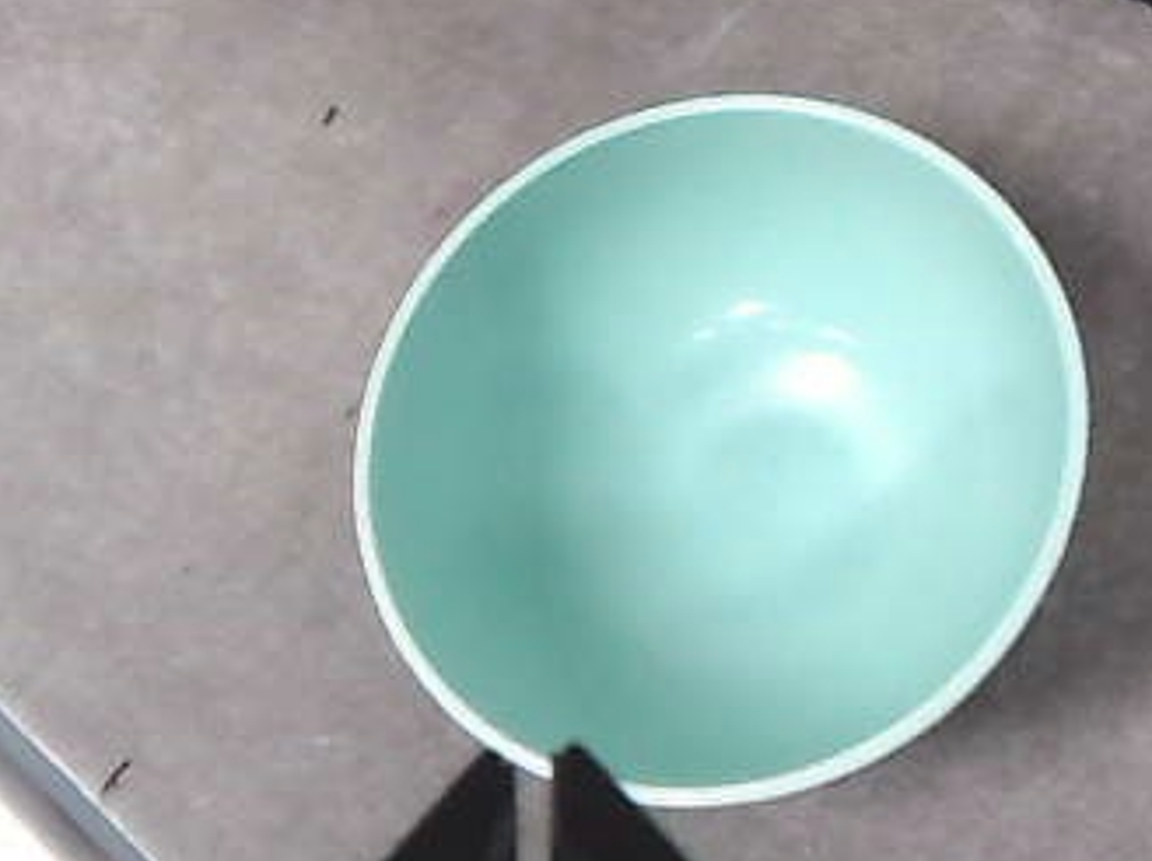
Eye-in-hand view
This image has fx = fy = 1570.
**How wide do my fingers need to spread to hold the empty teal bowl?**
4.6 inches

**The empty teal bowl is how far from the camera?**
11.9 inches

